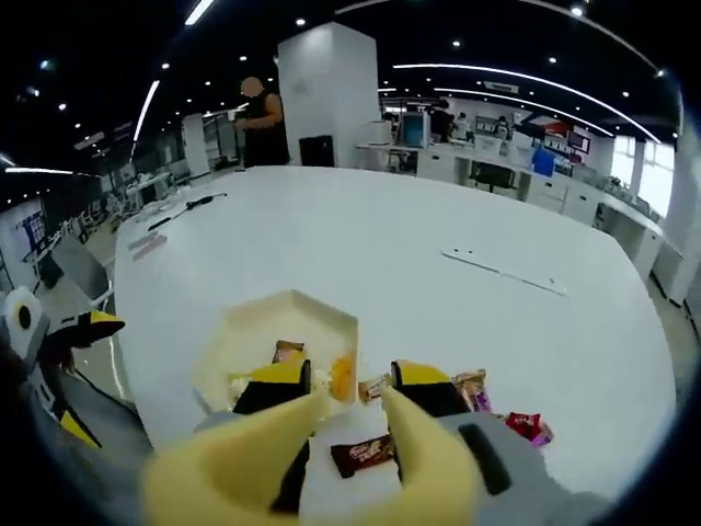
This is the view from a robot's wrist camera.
Point (300, 170) appears at a camera distance of 48.6 inches.
The direct distance between point (342, 73) and point (331, 224) works out to 108.9 inches.
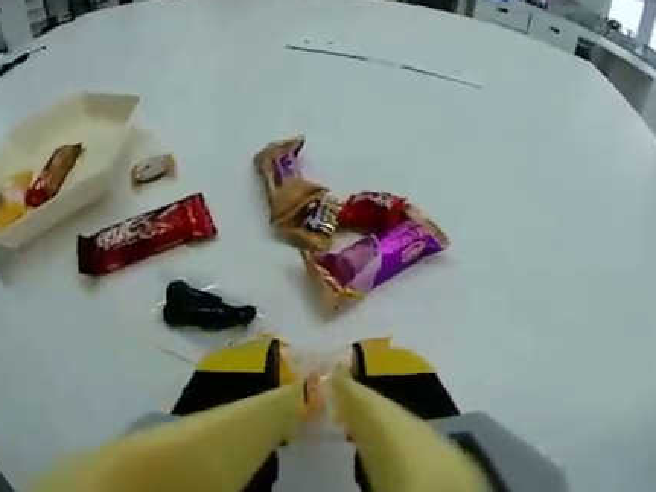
Point (146, 122) appears at a camera distance of 10.9 inches.
The direct distance between point (146, 122) and point (125, 323) works out to 8.8 inches.
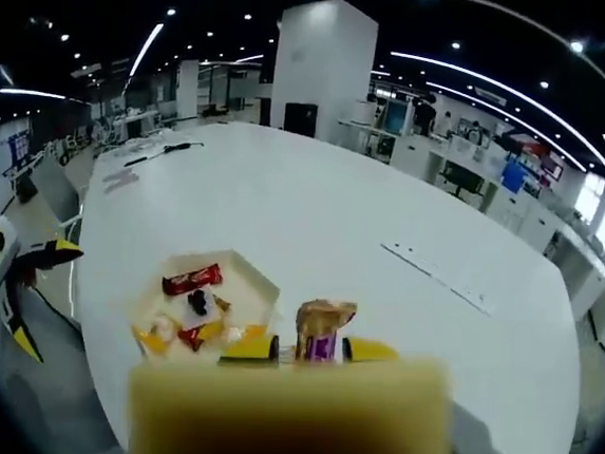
Point (460, 386) appears at a camera distance of 7.6 inches.
The direct distance between point (460, 386) and point (180, 229) works out to 22.9 inches.
